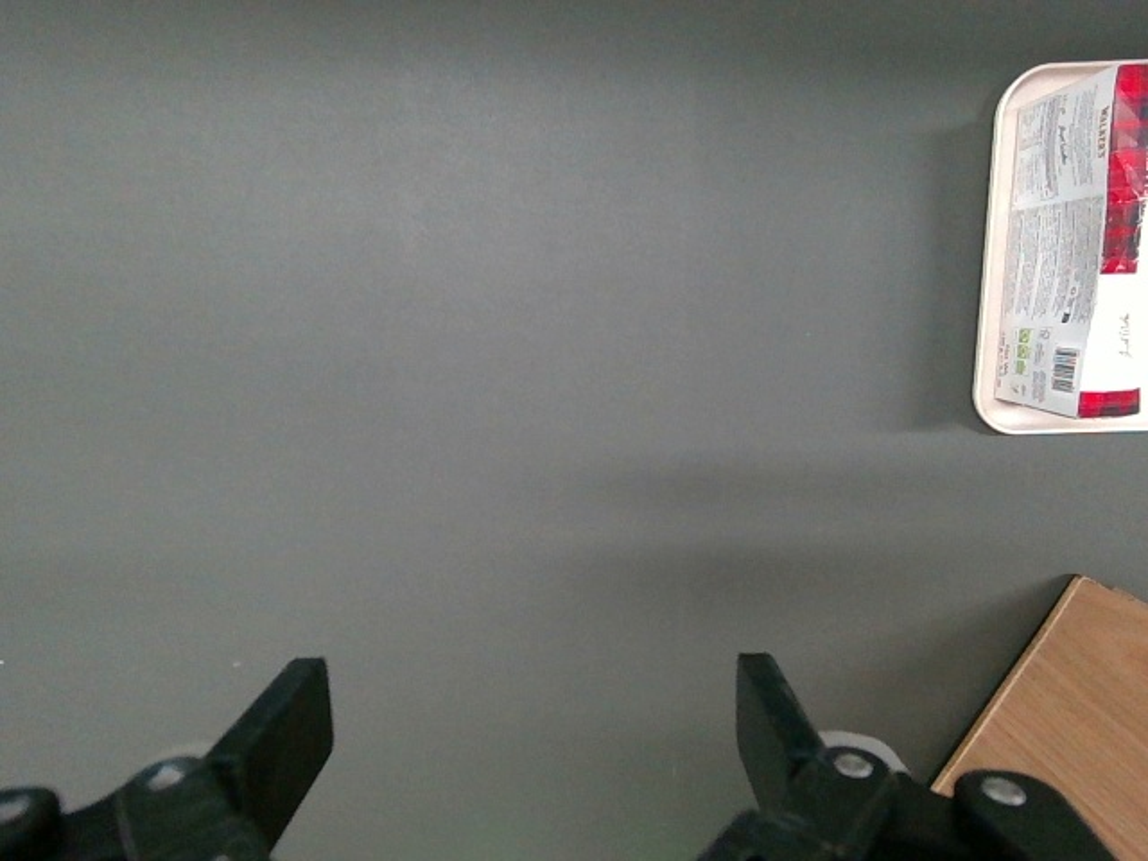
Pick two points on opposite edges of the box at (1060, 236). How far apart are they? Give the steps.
Real size ≈ 26.9 cm
Edge pixels: (1060, 65), (1060, 433)
Size in the image = 433 - 65 = 368 px
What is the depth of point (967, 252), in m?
0.522
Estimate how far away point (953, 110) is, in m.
0.503
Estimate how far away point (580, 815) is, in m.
0.624
